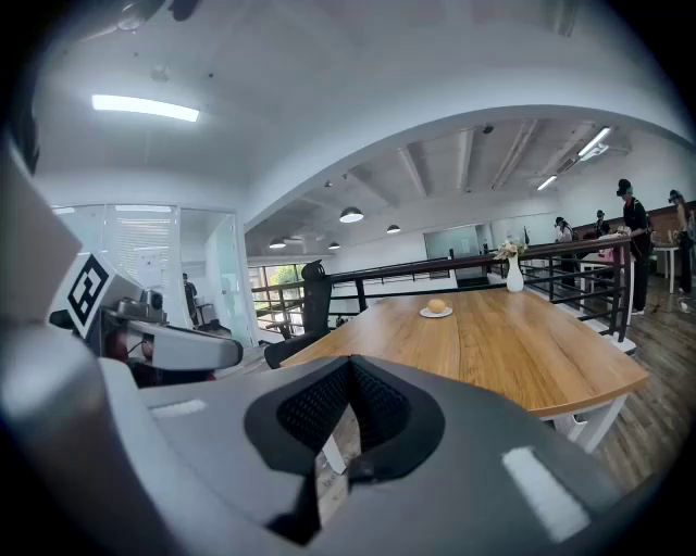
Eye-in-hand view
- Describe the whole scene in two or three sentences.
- A gripper reaches toward a wooden table in a bright indoor space with white walls and a dark railing. The table holds a round, golden item on a white plate and a white vase of flowers. Several people stand in the background on the right, and there are glass panels on the left.
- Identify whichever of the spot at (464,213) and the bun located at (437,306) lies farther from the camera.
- The spot at (464,213).
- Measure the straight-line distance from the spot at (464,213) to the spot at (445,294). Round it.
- 5.8 metres.
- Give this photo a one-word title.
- Workspace
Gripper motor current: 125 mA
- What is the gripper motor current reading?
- The gripper motor current is 125 mA.
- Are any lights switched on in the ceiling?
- Yes, there are lit ceiling lights.
